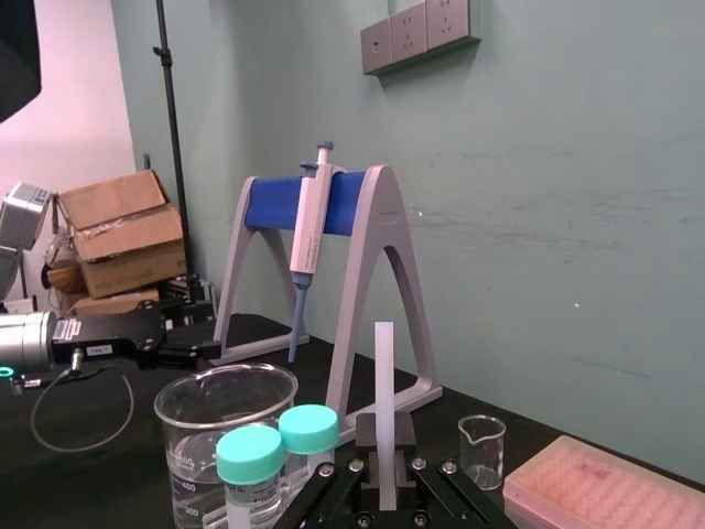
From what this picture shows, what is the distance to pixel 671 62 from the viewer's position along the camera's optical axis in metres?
0.53

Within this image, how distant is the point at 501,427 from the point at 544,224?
0.42 m

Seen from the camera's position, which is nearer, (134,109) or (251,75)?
(251,75)

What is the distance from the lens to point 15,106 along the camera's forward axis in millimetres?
1053

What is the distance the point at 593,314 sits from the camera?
65.1 centimetres

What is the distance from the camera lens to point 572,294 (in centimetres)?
67.2

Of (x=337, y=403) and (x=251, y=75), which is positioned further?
(x=251, y=75)

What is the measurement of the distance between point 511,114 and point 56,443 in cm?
75.5

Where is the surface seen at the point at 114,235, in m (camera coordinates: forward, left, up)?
(1.652, 0.931, 0.139)

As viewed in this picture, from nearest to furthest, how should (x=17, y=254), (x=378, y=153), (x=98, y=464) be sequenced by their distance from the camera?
1. (x=17, y=254)
2. (x=98, y=464)
3. (x=378, y=153)

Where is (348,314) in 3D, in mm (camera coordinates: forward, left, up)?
(423, 8, -42)

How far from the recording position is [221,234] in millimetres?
1643

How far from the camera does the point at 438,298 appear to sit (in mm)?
878

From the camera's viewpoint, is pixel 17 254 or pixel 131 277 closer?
pixel 17 254

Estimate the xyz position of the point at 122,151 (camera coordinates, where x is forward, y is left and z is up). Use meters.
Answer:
(2.355, 1.280, 0.656)

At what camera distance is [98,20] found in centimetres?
220.6

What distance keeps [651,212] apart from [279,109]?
0.96 meters

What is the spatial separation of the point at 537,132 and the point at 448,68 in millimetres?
214

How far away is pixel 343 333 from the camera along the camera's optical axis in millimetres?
426

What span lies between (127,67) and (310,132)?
5.527 feet

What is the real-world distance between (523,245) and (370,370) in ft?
1.10

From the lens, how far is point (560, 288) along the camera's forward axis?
0.69 m

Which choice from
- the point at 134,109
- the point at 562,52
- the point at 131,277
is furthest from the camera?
the point at 134,109
